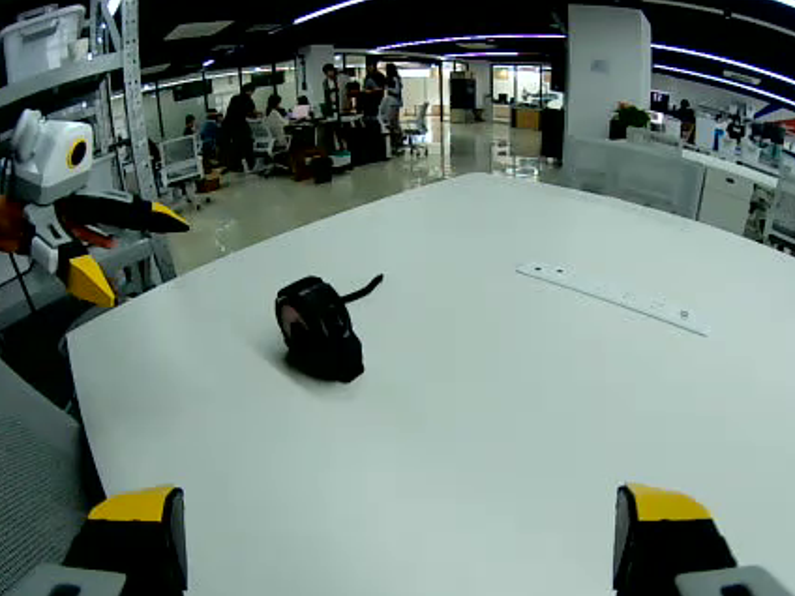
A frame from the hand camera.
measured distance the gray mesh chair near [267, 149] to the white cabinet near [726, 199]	5.126 m
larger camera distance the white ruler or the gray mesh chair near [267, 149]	the gray mesh chair
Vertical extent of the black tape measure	0.083 m
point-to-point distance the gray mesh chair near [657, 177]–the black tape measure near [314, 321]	1.028 m
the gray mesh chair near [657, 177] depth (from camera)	0.899 m
